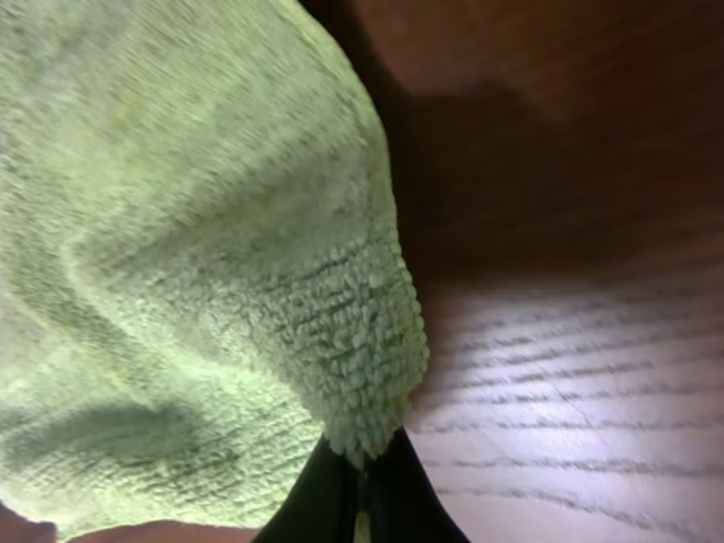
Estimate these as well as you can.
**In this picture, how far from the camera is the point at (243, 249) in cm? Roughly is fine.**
13

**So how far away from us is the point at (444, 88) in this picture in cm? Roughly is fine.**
10

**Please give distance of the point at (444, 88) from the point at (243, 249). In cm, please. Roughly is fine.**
6

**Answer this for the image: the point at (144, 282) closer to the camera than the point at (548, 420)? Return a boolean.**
False

